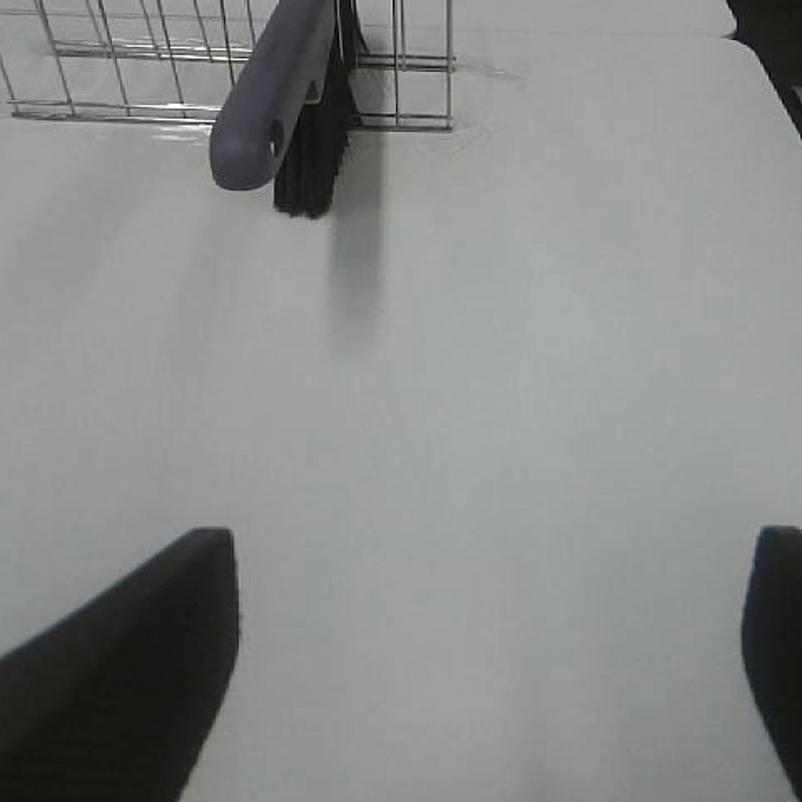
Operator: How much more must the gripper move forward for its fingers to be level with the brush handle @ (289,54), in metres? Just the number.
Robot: 0.357
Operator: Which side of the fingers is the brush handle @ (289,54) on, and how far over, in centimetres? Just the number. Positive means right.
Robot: -9.6
